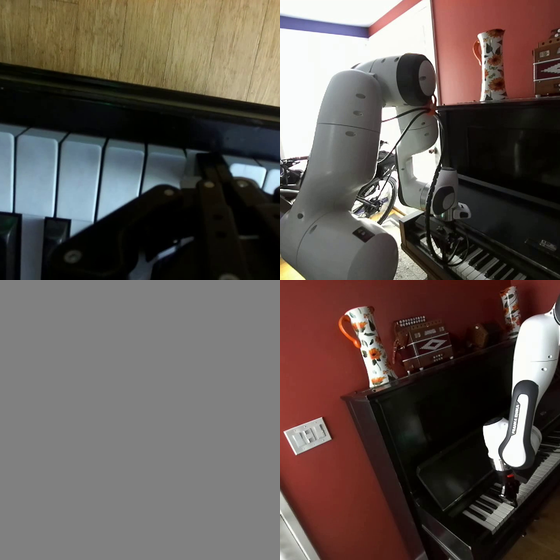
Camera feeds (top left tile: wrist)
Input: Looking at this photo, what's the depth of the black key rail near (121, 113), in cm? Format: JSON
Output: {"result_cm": 16.5}
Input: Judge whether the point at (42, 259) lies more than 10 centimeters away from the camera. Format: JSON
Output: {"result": true}
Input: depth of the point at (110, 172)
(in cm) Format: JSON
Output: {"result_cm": 15.6}
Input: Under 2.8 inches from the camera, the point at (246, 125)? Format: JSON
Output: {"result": false}
